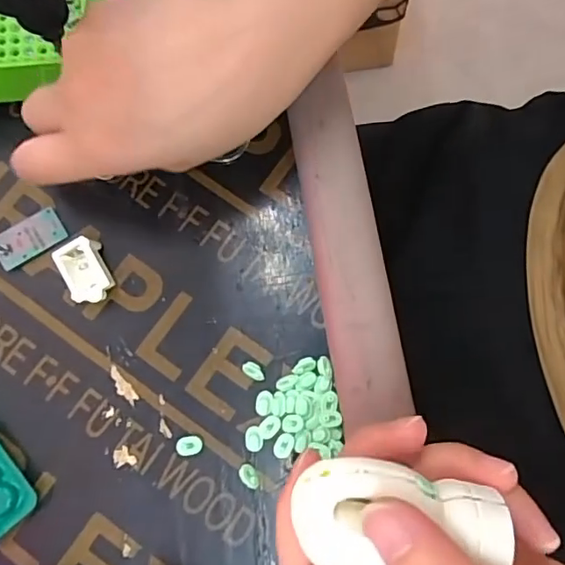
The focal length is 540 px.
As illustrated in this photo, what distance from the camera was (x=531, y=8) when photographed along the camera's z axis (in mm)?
1044

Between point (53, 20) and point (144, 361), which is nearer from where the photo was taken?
point (53, 20)

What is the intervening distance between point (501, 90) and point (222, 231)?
1.125 meters

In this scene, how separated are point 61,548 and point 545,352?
26.4 centimetres

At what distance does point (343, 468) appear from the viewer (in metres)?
0.169

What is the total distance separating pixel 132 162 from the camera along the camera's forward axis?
0.219m

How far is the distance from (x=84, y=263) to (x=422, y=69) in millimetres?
1035

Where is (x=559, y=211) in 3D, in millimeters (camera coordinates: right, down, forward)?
(167, -43, 308)

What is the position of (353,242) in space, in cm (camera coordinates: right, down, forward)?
(3.5, -2.0, 25.4)

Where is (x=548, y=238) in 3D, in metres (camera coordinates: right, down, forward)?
(0.159, -0.027, 0.306)

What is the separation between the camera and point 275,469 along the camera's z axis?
0.822ft

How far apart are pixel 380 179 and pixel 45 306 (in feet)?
0.732

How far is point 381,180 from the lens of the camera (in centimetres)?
36.9

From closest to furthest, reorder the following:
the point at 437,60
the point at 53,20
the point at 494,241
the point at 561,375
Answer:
the point at 53,20 → the point at 561,375 → the point at 494,241 → the point at 437,60

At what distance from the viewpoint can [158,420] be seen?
0.258m

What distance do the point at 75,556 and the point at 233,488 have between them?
73mm

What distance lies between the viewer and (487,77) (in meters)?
1.146

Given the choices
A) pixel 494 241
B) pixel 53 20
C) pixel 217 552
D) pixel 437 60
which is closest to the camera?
pixel 53 20

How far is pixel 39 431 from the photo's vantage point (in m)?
0.261

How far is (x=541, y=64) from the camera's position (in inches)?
44.96

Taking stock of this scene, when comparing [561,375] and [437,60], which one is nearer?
[561,375]

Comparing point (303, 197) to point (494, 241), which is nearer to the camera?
point (303, 197)

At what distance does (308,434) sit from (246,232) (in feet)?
0.331
